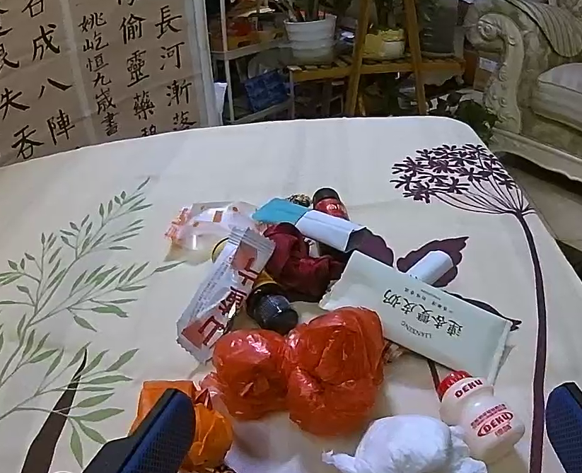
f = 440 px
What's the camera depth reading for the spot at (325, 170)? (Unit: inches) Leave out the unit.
14.6

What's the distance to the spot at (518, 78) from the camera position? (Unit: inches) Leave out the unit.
53.4

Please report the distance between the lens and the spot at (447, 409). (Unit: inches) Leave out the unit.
6.2

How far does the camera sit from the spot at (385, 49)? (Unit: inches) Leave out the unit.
46.7

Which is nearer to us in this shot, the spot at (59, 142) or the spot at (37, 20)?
spot at (37, 20)

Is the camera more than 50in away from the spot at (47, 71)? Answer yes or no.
No

